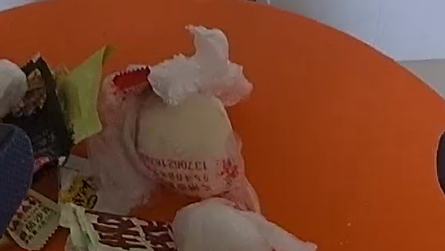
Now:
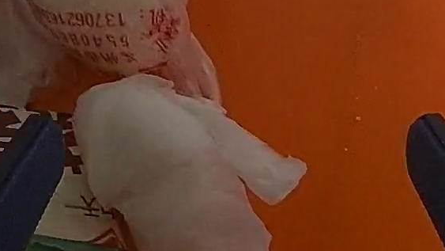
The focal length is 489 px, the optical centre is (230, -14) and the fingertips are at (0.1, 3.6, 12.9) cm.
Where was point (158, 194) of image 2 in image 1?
out of view
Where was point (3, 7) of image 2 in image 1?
[115, 152]
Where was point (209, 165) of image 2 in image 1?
[258, 247]
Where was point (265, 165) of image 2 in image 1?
[292, 245]
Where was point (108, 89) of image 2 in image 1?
[195, 207]
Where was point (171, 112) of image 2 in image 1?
[235, 218]
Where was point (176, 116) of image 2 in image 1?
[239, 220]
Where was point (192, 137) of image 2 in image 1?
[248, 231]
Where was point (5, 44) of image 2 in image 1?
[119, 177]
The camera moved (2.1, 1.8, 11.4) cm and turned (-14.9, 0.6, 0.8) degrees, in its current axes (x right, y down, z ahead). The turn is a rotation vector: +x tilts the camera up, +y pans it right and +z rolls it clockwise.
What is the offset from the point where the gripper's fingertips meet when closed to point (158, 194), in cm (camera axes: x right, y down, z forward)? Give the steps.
Match in image 1: out of view, so can't triangulate
Estimated depth ≈ 13.3 cm
Right of the camera ≈ -2.1 cm
Down from the camera ≈ 6.1 cm
Offset = (right, down, depth) - fingertips = (-2.1, 6.1, 13.3) - (0.1, 3.6, 12.9) = (-2.2, 2.5, 0.4) cm
Between the fingers? no
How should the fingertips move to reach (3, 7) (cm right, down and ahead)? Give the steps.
Match in image 1: (115, 152)
Lens distortion: too large to triangulate
Estimated depth ≈ 18.5 cm
Right of the camera ≈ -9.3 cm
Down from the camera ≈ 0.9 cm
Offset = (right, down, depth) - fingertips = (-9.3, 0.9, 18.5) - (0.1, 3.6, 12.9) = (-9.4, -2.7, 5.6) cm
Between the fingers? no
